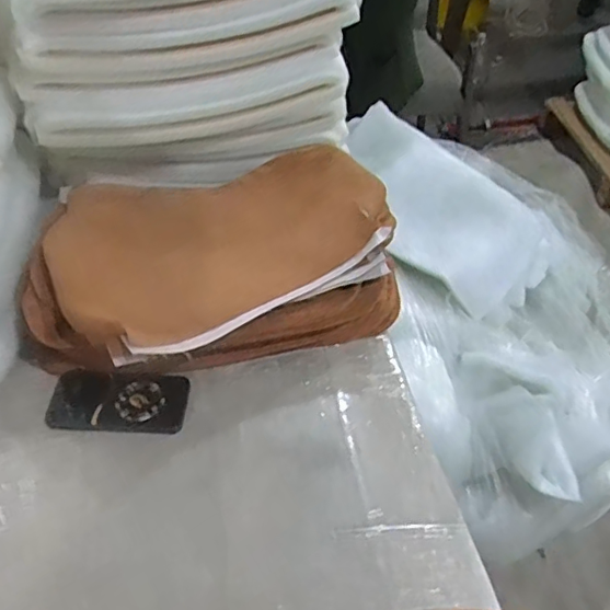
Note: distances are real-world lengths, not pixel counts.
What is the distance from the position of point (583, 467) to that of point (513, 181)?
88.0 centimetres

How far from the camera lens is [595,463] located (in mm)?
1133

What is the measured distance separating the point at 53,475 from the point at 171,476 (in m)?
0.134

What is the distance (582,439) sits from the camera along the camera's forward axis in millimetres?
1141

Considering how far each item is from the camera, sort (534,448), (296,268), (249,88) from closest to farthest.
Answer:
(296,268) < (249,88) < (534,448)

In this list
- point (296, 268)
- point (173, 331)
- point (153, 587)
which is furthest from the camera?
point (296, 268)

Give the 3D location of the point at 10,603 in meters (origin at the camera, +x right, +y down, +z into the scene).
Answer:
(-0.291, 0.296, 0.617)

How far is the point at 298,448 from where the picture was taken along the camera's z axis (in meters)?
0.735

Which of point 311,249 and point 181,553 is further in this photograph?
point 311,249

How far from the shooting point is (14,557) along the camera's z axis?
2.117 ft

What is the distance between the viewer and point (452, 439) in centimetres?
115.3

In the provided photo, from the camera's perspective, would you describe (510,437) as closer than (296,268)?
No

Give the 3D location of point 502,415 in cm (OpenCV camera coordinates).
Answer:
(36.1, 20.2, 114.1)

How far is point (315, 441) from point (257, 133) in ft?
1.632

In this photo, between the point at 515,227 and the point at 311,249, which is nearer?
the point at 311,249

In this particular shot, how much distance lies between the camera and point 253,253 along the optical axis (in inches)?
32.44

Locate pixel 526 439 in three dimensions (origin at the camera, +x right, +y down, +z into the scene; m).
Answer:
(0.396, 0.241, 1.116)

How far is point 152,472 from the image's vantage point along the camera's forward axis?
706 mm

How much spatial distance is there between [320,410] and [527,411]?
1.693 ft

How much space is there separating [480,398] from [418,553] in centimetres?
61.9

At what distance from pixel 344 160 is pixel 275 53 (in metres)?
0.187

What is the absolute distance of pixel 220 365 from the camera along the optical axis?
78.8 cm

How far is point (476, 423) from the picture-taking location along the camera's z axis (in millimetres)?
1162
